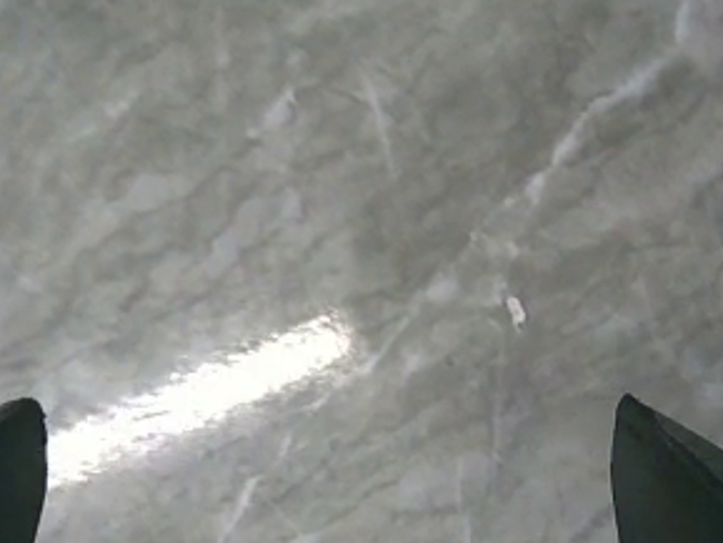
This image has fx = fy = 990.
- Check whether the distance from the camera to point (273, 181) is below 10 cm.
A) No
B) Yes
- A
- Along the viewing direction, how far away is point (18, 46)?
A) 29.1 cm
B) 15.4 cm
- A
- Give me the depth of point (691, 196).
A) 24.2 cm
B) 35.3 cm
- A
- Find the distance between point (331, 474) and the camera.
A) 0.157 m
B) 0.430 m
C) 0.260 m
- C
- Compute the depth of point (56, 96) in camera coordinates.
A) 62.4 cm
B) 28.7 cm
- B
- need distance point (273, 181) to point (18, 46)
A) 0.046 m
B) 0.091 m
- B
